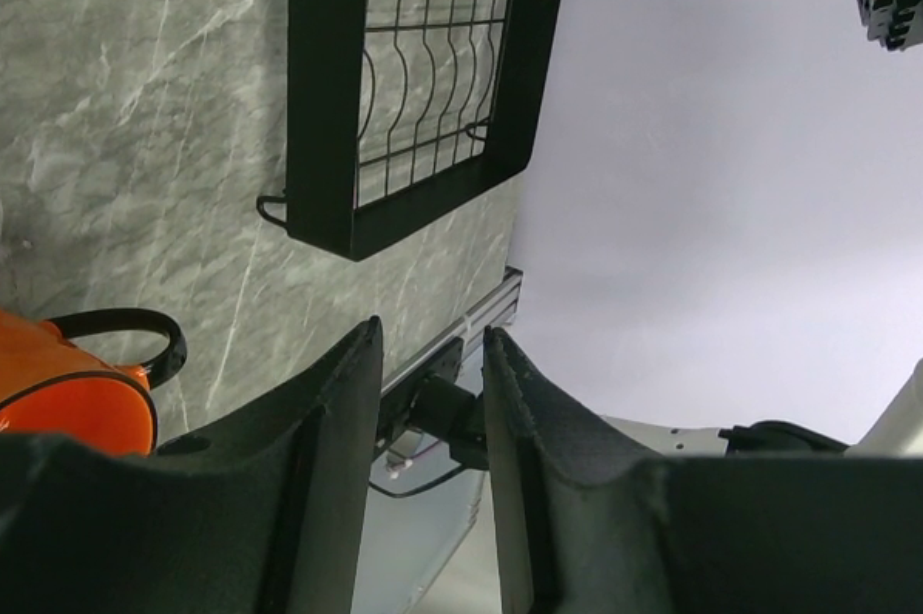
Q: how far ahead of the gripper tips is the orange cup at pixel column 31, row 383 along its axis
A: The orange cup at pixel column 31, row 383 is 13 mm ahead.
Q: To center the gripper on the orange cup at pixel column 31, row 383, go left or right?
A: The orange cup at pixel column 31, row 383? left.
